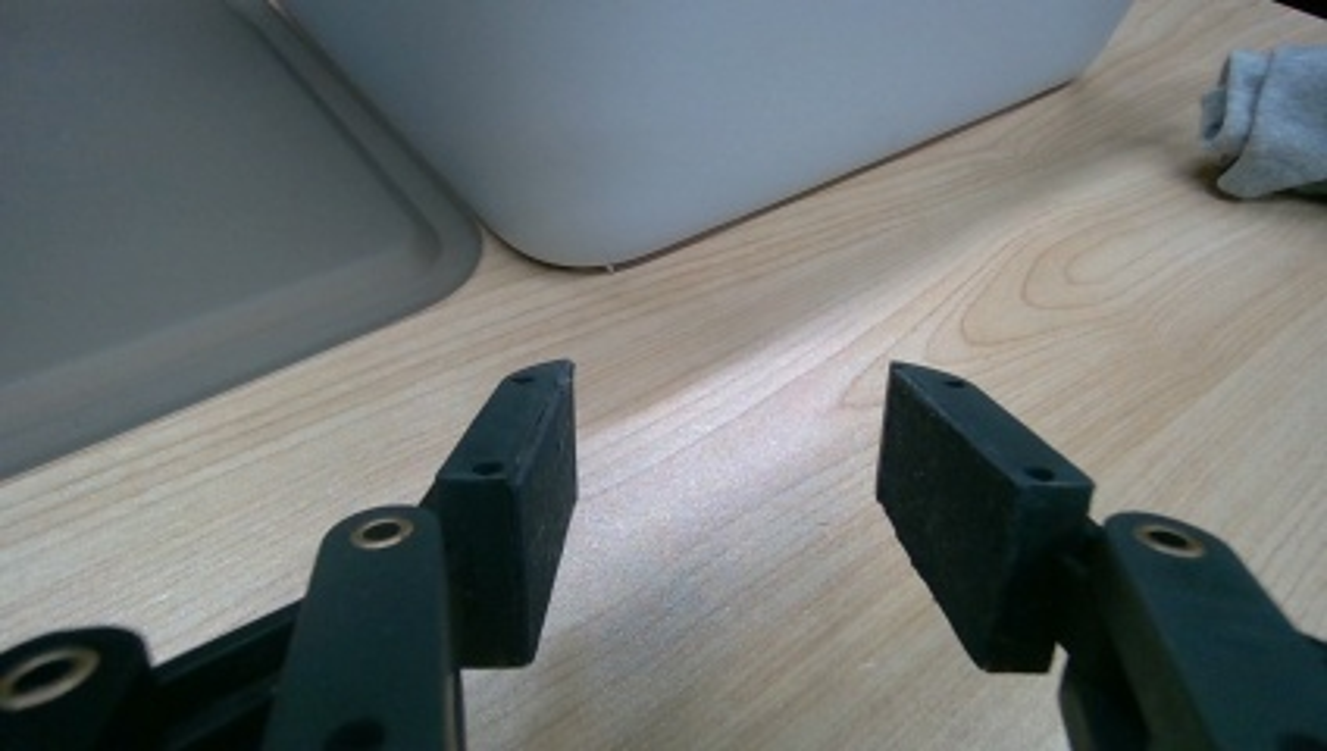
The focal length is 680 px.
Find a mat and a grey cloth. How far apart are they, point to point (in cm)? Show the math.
Mat: pixel (189, 201), depth ≈ 18.0 cm
Grey cloth: pixel (1272, 120), depth ≈ 23.3 cm
Offset in the image plane ≈ 33.9 cm
Depth offset = 23.3 - 18.0 = 5.3 cm
Straight-line distance = √(offset in the image plane² + depth offset²) = √(33.9² + 5.3²) = 34.3 cm
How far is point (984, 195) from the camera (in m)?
0.231
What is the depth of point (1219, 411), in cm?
17.4
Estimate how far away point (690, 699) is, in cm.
11.4
